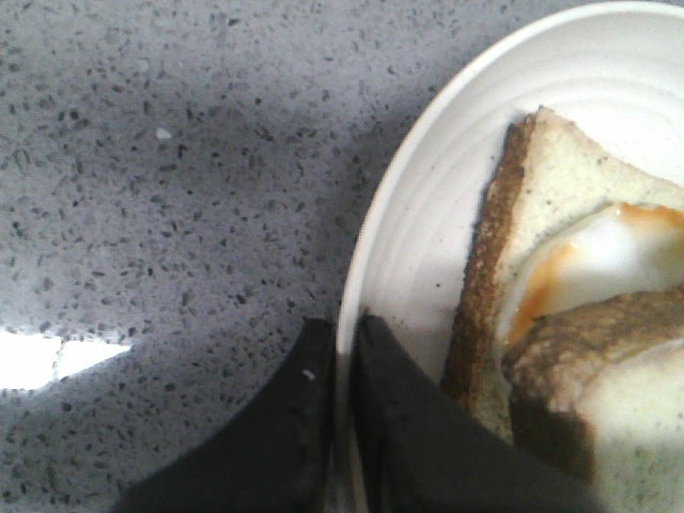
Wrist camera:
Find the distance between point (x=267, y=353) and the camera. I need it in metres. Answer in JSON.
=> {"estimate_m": 0.135}
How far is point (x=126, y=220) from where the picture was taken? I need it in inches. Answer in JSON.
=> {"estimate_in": 5.0}
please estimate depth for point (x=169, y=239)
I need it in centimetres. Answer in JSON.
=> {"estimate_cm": 13.0}
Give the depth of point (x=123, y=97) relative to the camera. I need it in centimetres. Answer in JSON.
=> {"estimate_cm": 12.9}
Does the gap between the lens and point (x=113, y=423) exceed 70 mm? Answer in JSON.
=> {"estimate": true}
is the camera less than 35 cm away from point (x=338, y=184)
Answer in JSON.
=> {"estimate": true}
